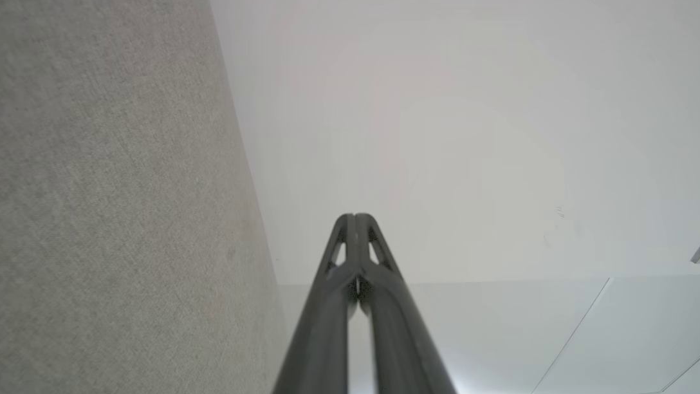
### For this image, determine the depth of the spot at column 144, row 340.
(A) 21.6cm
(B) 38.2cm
(A)

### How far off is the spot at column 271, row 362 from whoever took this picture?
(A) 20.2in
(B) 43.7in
(A)

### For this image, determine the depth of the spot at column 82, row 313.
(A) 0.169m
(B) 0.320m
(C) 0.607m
(A)

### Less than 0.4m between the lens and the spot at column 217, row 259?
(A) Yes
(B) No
(A)

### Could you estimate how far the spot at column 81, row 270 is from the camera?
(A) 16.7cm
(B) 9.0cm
(A)

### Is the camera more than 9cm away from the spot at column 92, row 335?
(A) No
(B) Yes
(B)

